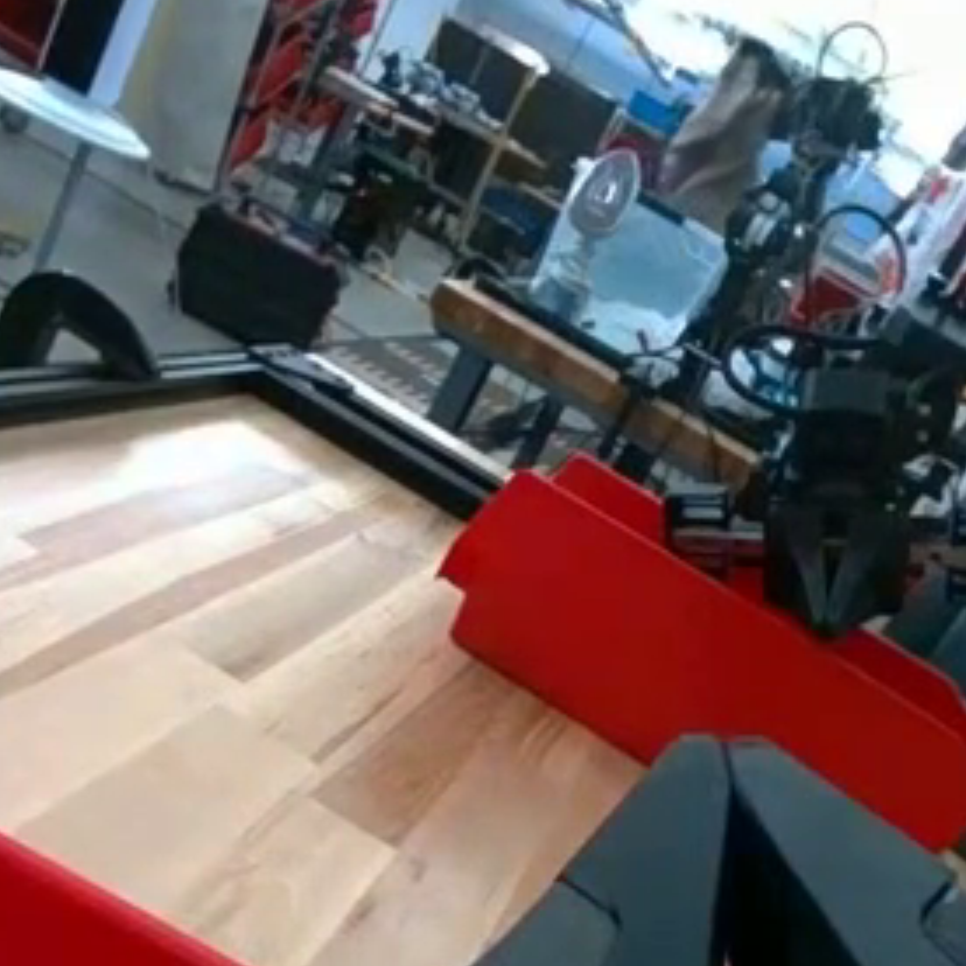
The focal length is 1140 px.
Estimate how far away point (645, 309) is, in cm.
203.1
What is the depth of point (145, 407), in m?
0.65
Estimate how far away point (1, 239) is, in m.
3.62
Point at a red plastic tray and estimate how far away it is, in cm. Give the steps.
Position in the image: (649, 645)
Edge pixels: (473, 520), (964, 824)
Span in the image = sqrt((964 - 473)**2 + (824 - 520)**2) = 577 px
Real span ~ 28.1 cm
Distance from the camera = focal length * real span / span in the image = 1140 * 28.1 / 577 = 55.5 cm
